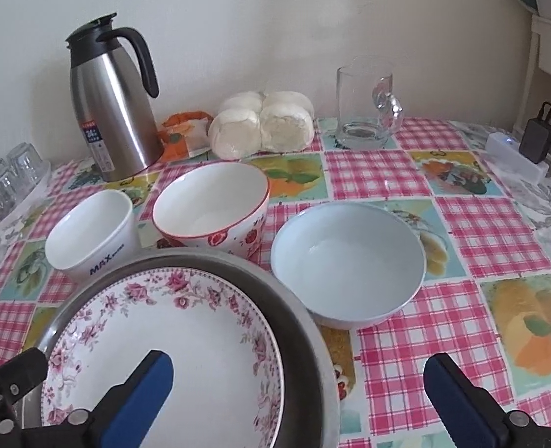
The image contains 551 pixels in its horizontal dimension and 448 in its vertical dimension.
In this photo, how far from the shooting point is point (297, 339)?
160 mm

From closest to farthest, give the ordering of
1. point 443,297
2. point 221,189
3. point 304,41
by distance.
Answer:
point 443,297 < point 221,189 < point 304,41

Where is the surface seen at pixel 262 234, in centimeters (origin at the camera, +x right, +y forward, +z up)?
(-1.2, 28.6, -1.0)

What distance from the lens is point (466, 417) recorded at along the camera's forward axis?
0.061 meters

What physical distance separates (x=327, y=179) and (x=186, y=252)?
214mm

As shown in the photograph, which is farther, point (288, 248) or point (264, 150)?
point (264, 150)

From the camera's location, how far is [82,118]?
390mm

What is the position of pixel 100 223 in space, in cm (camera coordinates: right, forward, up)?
(-21.4, 32.6, 0.7)

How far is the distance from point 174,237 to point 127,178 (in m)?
0.294

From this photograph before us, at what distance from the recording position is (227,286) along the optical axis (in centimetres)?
19.6

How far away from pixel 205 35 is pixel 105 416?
1.884 feet

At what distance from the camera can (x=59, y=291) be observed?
0.965 feet

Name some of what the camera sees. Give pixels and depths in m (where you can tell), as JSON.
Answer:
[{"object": "steel basin", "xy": [315, 360], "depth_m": 0.147}, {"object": "white square bowl", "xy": [92, 238], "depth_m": 0.325}, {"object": "glass mug", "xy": [364, 110]}, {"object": "pale blue bowl", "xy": [347, 257], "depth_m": 0.244}, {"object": "red-rimmed bowl", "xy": [212, 206], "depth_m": 0.325}, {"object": "floral-rimmed plate", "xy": [192, 336], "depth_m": 0.199}]

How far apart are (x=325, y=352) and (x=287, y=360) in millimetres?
22

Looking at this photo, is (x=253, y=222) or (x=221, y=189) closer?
(x=253, y=222)

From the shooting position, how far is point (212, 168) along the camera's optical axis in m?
0.315

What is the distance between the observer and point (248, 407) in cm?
15.3

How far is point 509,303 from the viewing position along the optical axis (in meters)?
0.212
